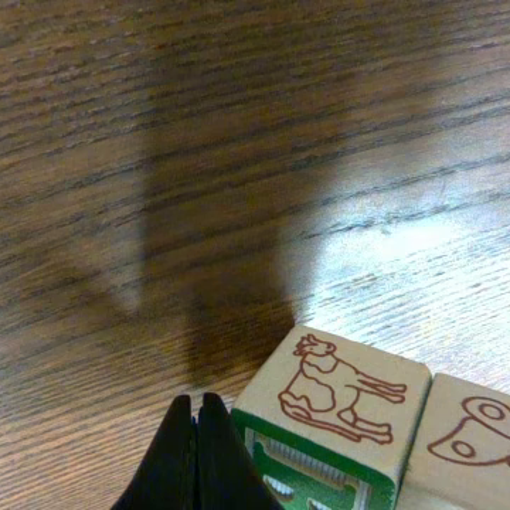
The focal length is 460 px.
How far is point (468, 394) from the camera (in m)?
0.086
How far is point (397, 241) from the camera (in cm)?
10.7
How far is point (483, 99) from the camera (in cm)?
9.8
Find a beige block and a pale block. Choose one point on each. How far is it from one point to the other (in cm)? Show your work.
Beige block: pixel (507, 455), depth ~ 7.6 cm
Pale block: pixel (329, 404), depth ~ 8.4 cm
Offset in the image plane ~ 2.8 cm
Depth offset = 8.4 - 7.6 = 0.8 cm
Straight-line distance = sqrt(offset in the image plane**2 + depth offset**2) = sqrt(2.8**2 + 0.8**2) = 2.9 cm
